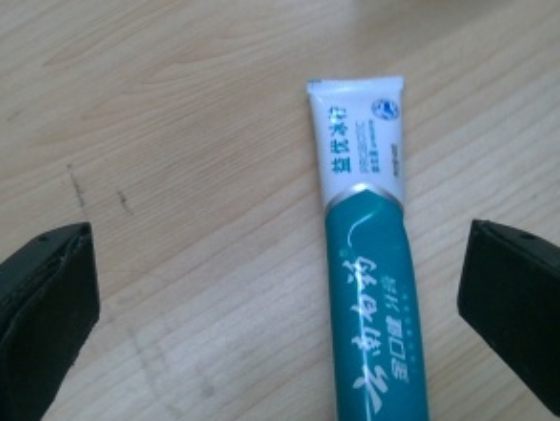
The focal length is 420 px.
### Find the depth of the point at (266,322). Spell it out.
eighteen centimetres

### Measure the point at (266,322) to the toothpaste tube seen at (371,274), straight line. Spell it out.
five centimetres

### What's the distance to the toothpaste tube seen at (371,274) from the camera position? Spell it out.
sixteen centimetres

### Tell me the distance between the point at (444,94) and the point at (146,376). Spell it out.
nineteen centimetres

